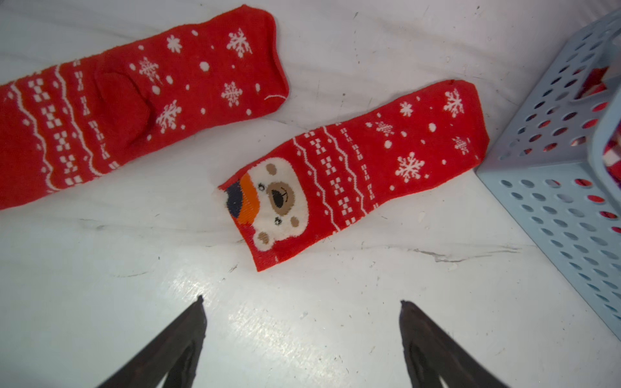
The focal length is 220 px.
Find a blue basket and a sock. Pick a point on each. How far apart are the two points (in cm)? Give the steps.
Blue basket: at (542, 170), depth ≈ 15.4 cm
Sock: at (104, 108), depth ≈ 15.1 cm
Offset in the image plane ≈ 31.0 cm
Depth offset = 15.4 - 15.1 = 0.3 cm
Total distance = sqrt(offset in the image plane^2 + depth offset^2) = sqrt(31.0^2 + 0.3^2) = 31.0 cm
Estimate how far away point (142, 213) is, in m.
0.160
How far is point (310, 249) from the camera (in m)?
0.182
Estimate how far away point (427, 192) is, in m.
0.202
